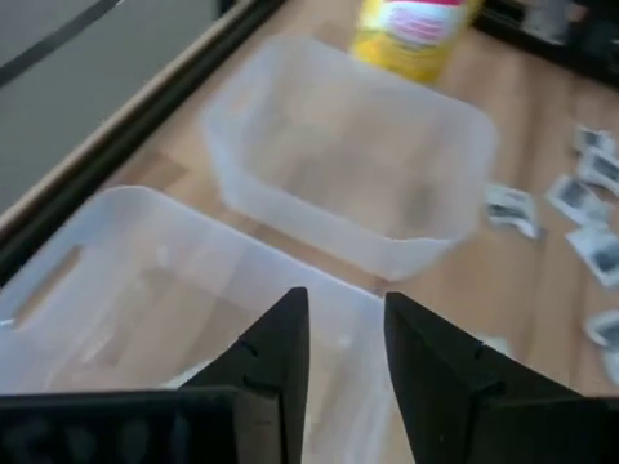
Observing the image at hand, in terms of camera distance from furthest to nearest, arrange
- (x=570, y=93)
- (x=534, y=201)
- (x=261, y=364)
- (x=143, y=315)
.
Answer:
(x=570, y=93) > (x=534, y=201) > (x=143, y=315) > (x=261, y=364)

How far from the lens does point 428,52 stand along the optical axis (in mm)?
418

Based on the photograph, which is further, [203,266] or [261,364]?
[203,266]

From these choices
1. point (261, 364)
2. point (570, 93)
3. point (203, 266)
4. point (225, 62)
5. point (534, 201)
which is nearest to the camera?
point (261, 364)

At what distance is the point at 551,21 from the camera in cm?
55.3

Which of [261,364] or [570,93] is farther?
[570,93]

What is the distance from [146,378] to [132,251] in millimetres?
96

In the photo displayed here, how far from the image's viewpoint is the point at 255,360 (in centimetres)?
6.9

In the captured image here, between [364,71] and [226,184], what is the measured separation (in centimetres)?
15.2

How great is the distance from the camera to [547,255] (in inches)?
14.81

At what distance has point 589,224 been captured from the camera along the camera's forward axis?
401 millimetres

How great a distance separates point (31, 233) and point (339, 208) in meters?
0.236

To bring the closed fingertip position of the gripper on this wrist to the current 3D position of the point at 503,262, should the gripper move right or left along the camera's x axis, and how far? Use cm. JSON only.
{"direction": "right", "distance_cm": 15.9}

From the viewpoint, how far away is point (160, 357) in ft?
0.917

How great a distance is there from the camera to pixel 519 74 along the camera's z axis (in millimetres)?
515

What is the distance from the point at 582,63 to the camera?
1.731ft

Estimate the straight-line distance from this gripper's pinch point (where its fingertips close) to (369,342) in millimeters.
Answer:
210

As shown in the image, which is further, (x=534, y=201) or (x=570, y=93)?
(x=570, y=93)

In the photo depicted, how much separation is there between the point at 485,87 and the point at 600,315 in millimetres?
282

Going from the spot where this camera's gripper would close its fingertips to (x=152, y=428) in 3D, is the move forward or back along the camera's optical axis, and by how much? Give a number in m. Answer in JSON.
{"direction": "back", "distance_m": 0.073}

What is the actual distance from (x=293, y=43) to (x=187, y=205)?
0.161m

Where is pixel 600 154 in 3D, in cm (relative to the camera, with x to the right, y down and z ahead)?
(32.2, -8.6, 45.6)

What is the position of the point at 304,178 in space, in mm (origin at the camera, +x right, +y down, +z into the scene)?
(-4, -48, 376)

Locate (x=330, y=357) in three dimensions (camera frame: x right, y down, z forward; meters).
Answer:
(0.015, 0.090, 0.297)

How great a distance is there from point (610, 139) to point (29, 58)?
67.60 inches

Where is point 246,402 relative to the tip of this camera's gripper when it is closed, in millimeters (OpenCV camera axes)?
(-18, -3, -67)

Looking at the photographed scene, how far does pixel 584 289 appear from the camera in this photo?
363 mm
